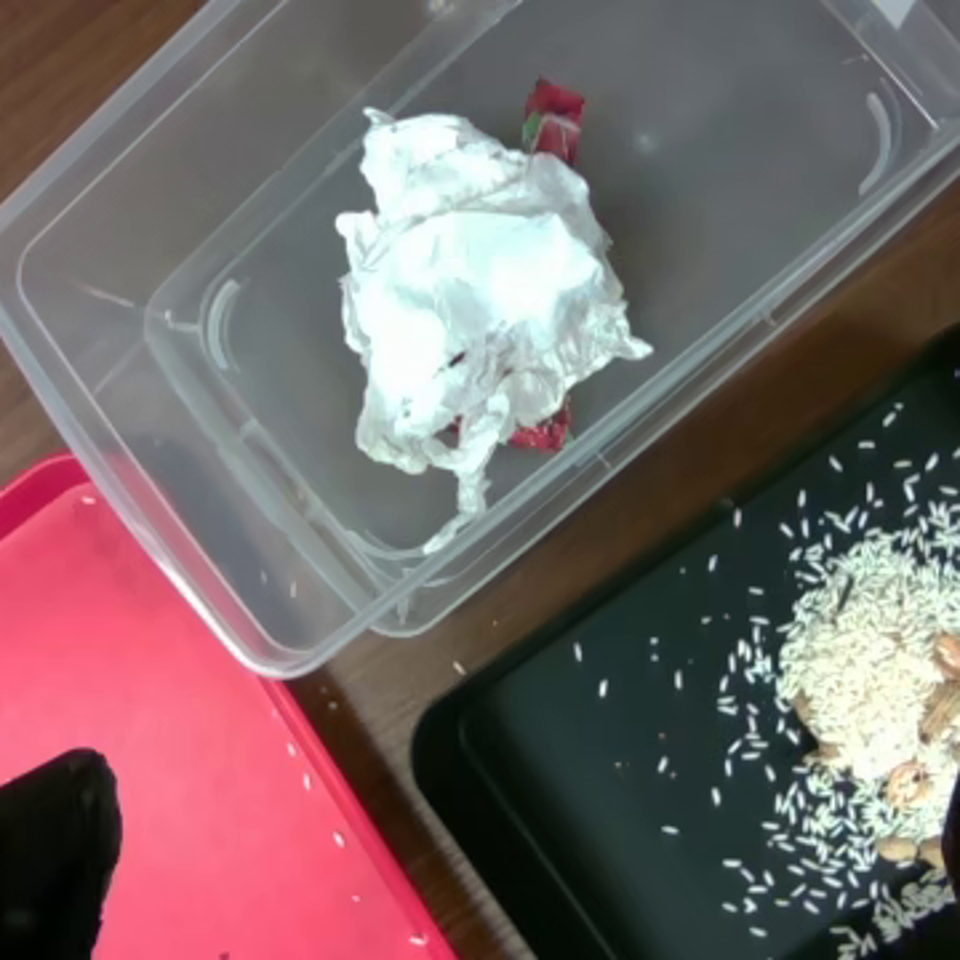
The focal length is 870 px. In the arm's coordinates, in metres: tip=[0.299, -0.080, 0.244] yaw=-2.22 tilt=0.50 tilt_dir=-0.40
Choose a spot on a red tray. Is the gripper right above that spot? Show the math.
Red tray: at (25, 649)
Spot straight below the gripper: (618, 598)
Offset right in the picture ≈ -0.265 m
Offset up in the picture ≈ -0.028 m
Picture right, in the arm's axes = (cos(yaw), sin(yaw)) = (cos(-2.22), sin(-2.22)) = (-0.605, -0.797)
Picture up, in the arm's axes = (-sin(yaw), cos(yaw)) = (0.797, -0.605)
Move = offset right · picture right + offset up · picture up = -0.265 · (-0.605, -0.797) + (-0.028) · (0.797, -0.605) = (0.138, 0.228) m
New position = tip + move = (0.299, -0.080) + (0.138, 0.228) = (0.437, 0.148) m
Distance to move = √(0.138² + 0.228²) = 0.267 m
Lined up (within 0.02 m)? 0.267 ≥ 0.02, so no
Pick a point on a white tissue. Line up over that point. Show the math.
White tissue: at (481, 284)
Spot straight below the gripper: (618, 598)
Offset right in the picture ≈ -0.046 m
Offset up in the picture ≈ 0.116 m
Picture right, in the arm's axes = (cos(yaw), sin(yaw)) = (cos(-2.22), sin(-2.22)) = (-0.605, -0.797)
Picture up, in the arm's axes = (-sin(yaw), cos(yaw)) = (0.797, -0.605)
Move = offset right · picture right + offset up · picture up = -0.046 · (-0.605, -0.797) + 0.116 · (0.797, -0.605) = (0.120, -0.034) m
New position = tip + move = (0.299, -0.080) + (0.120, -0.034) = (0.419, -0.114) m
Distance to move = √(0.120² + (-0.034)²) = 0.125 m
Lined up before the move (within 0.02 m)? 0.125 ≥ 0.02, so no
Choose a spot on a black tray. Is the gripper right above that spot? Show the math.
Black tray: at (553, 801)
Spot straight below the gripper: (618, 598)
Offset right in the picture ≈ -0.026 m
Offset up in the picture ≈ -0.083 m
Picture right, in the arm's axes = (cos(yaw), sin(yaw)) = (cos(-2.22), sin(-2.22)) = (-0.605, -0.797)
Picture up, in the arm's axes = (-sin(yaw), cos(yaw)) = (0.797, -0.605)
Move = offset right · picture right + offset up · picture up = -0.026 · (-0.605, -0.797) + (-0.083) · (0.797, -0.605) = (-0.050, 0.071) m
New position = tip + move = (0.299, -0.080) + (-0.050, 0.071) = (0.249, -0.009) m
Distance to move = √((-0.050)² + 0.071²) = 0.087 m
Lined up (within 0.02 m)? 0.087 ≥ 0.02, so no
